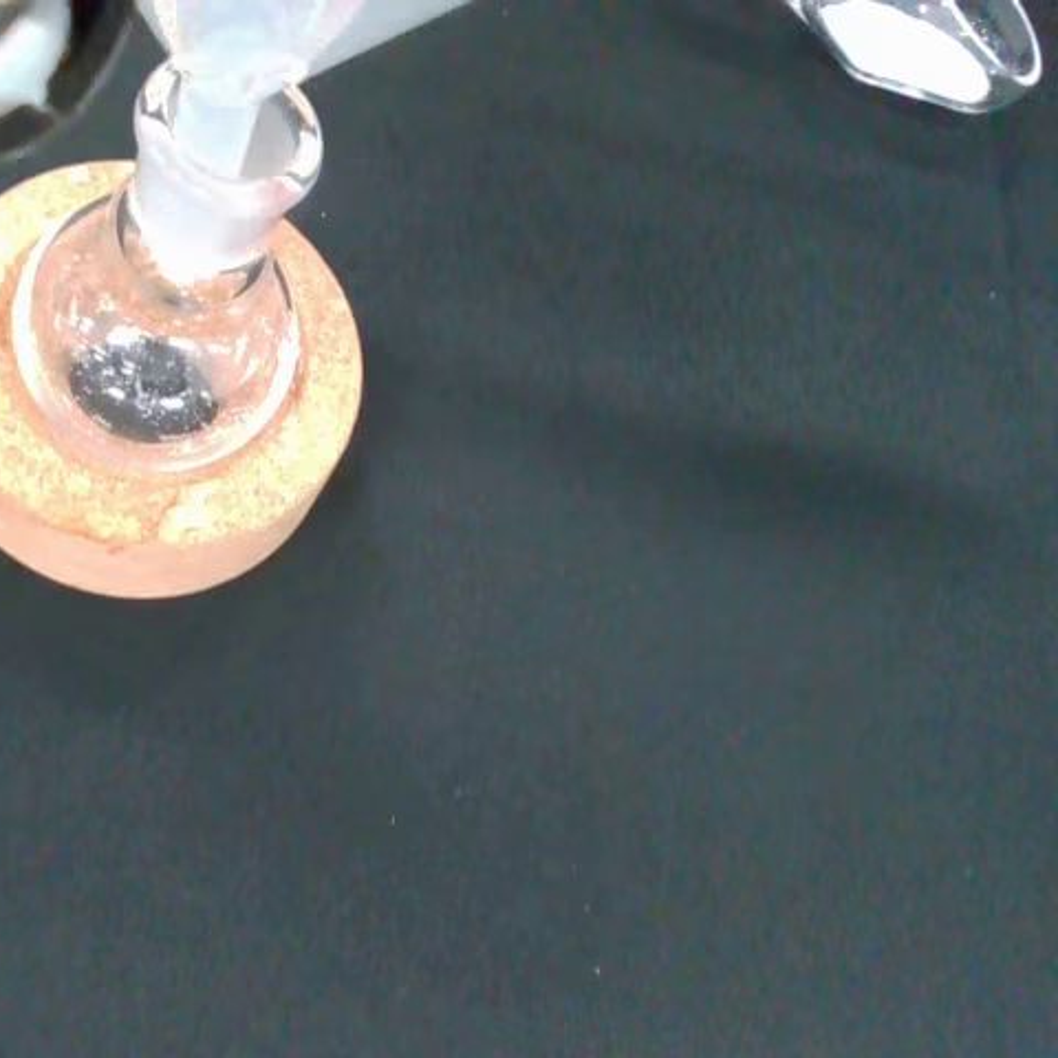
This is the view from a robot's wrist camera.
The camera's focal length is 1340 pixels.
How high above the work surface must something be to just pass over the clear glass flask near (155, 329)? Its top is 95 mm up.
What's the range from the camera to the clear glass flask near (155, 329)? It's about 224 mm away.
